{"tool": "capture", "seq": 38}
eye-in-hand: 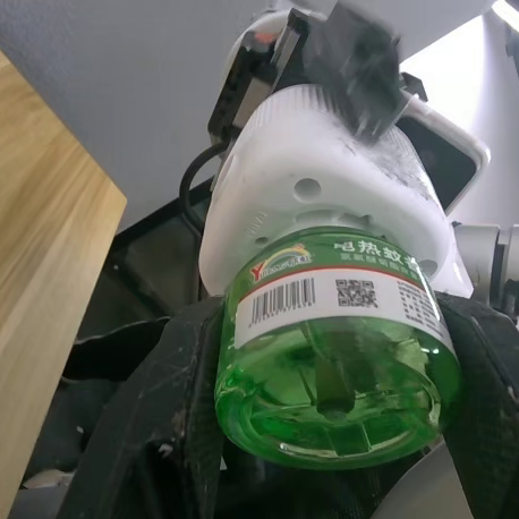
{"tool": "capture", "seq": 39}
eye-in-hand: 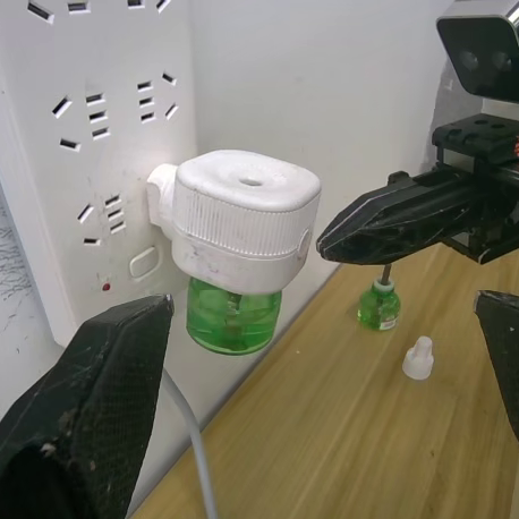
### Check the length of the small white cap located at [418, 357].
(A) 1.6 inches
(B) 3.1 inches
(A)

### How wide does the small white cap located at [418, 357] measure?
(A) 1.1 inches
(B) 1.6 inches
(A)

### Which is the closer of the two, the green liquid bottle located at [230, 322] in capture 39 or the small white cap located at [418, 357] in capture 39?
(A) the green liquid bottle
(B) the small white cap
(A)

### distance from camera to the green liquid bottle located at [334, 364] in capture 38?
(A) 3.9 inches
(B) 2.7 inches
(B)

